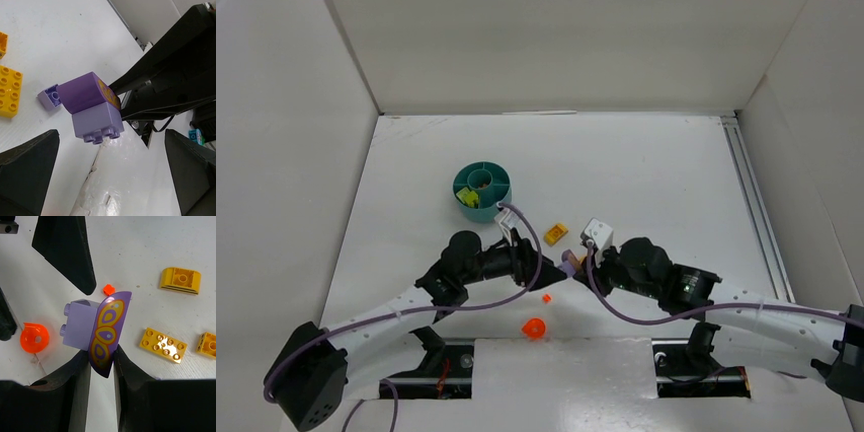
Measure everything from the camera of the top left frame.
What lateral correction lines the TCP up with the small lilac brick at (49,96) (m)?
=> left by 0.100 metres
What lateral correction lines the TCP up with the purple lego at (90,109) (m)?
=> left by 0.016 metres
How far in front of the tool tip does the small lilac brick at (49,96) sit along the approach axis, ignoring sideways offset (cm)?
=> 12.7 centimetres
